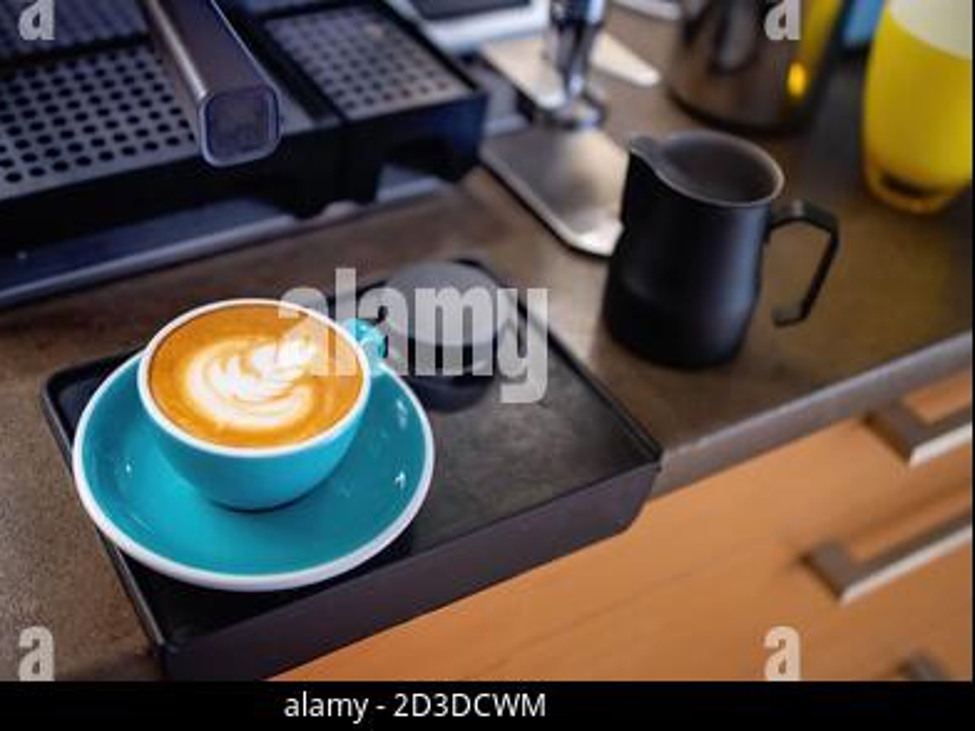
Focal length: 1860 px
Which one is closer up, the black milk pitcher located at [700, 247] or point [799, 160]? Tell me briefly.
The black milk pitcher located at [700, 247], it seems.
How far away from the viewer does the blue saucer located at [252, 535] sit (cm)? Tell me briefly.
Estimated at 74.6 cm.
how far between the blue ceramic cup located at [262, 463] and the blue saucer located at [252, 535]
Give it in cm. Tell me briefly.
Somewhere around 3.8 cm.
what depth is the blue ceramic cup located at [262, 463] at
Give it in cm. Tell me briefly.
Looks like 72.2 cm.
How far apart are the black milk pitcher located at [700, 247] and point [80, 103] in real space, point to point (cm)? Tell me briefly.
Around 29.7 cm, point to point.
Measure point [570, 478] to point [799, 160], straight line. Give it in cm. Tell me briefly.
Best guess: 30.6 cm.
